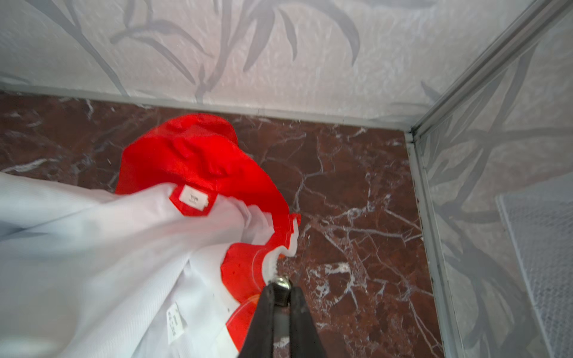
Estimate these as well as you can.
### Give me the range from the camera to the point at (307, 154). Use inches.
Approximately 19.4 inches.

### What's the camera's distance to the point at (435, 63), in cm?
Approximately 40.9 centimeters.

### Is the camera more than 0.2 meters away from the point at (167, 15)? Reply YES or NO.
YES.

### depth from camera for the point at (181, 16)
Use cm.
Approximately 37.5 centimeters.

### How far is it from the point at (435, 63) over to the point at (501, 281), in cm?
Approximately 39.5 centimeters.

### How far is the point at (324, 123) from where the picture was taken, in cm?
Approximately 52.9 centimeters.

